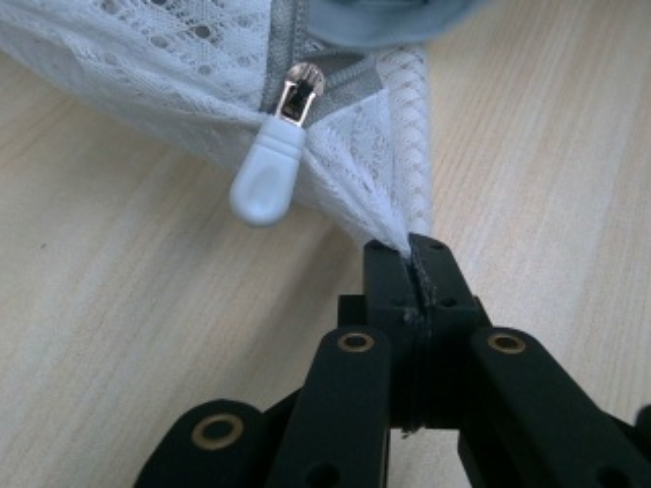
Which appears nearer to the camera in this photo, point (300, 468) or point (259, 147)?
point (300, 468)

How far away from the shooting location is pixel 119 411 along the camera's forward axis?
0.347 ft

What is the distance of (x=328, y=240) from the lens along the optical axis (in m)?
0.122

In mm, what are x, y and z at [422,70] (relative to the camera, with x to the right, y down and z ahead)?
(31, -55, 137)

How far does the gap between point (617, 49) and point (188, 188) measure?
15.9 cm

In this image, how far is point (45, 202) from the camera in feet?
0.385

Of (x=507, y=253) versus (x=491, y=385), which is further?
(x=507, y=253)

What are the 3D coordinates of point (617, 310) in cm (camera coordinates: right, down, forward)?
(8.8, 2.0, 12.5)

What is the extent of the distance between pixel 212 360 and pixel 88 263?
3.9 centimetres

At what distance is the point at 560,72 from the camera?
148 mm

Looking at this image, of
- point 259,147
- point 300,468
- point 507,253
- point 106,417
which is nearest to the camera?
point 300,468

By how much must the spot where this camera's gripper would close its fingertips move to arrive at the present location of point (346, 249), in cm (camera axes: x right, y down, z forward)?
(-1.4, -0.6, 1.0)

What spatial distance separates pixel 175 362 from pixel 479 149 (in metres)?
0.106

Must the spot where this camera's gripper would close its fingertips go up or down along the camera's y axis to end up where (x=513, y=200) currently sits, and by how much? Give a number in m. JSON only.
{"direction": "up", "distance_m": 0.021}

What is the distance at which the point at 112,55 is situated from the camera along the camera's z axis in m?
0.080

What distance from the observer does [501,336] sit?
0.224ft

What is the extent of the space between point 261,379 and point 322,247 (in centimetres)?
3.8

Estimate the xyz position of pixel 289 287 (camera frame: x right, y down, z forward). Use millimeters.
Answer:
(-9, 12, 118)

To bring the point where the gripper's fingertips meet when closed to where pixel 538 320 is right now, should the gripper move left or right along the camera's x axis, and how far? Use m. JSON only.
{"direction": "right", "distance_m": 0.042}

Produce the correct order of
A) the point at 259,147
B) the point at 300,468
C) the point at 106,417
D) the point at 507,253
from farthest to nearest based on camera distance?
1. the point at 507,253
2. the point at 106,417
3. the point at 259,147
4. the point at 300,468

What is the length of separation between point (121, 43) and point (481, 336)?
7.9 cm

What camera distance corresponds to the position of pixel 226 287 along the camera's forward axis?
0.116 m

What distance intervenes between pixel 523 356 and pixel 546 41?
13.4cm

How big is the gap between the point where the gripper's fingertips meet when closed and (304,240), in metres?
0.028

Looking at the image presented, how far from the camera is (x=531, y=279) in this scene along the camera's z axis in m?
0.125

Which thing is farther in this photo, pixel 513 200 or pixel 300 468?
pixel 513 200

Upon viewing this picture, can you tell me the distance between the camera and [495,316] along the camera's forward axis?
0.121 meters
